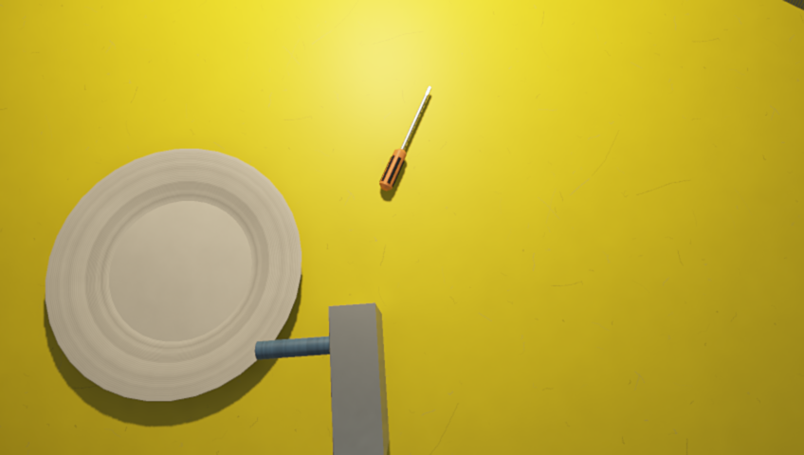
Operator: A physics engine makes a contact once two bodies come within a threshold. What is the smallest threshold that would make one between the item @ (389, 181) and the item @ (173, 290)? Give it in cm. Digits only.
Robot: 8.8
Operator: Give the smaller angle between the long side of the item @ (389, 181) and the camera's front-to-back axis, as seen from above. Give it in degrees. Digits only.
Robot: 24
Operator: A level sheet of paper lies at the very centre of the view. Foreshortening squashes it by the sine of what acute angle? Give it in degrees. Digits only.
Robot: 75
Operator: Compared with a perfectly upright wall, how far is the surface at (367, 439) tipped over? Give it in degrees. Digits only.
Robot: 90
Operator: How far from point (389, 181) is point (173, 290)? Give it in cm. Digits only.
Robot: 22.7
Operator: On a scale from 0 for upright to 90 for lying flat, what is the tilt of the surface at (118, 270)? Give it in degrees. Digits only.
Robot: 90
